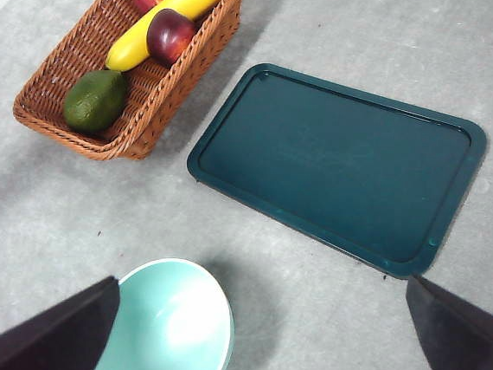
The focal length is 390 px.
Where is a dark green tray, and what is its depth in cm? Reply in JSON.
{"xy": [362, 171], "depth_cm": 37.8}
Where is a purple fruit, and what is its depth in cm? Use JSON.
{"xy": [172, 30], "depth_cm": 44.2}
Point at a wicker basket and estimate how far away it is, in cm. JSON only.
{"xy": [158, 90], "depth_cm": 41.3}
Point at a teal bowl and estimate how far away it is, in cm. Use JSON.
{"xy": [168, 348], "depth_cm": 35.9}
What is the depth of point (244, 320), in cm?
35.2
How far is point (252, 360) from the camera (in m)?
0.336
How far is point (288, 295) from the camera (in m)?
0.350
